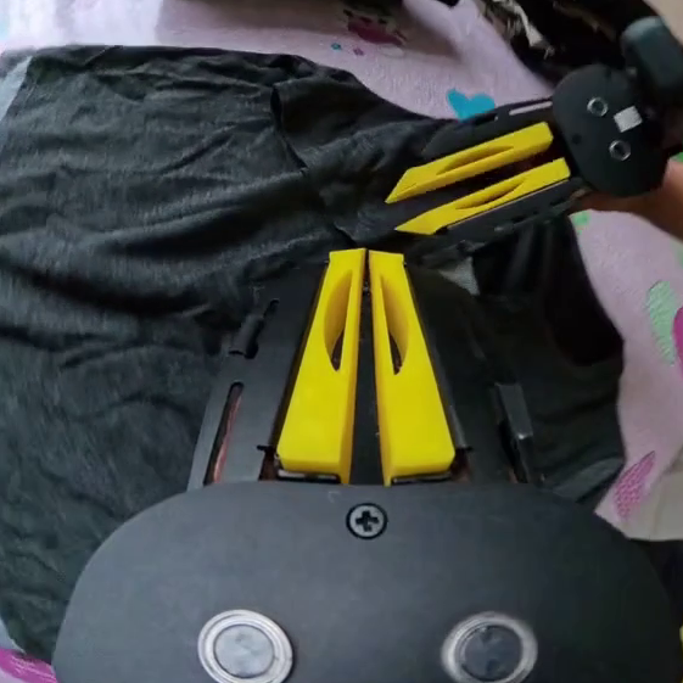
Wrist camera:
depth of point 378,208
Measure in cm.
Roughly 24.1 cm from the viewpoint.
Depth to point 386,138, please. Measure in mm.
241 mm.
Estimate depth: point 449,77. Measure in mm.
Approximately 313 mm.
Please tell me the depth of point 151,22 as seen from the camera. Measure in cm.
It's roughly 21.5 cm from the lens.
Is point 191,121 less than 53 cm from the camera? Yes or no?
Yes
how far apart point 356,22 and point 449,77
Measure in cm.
It's about 13.6 cm.
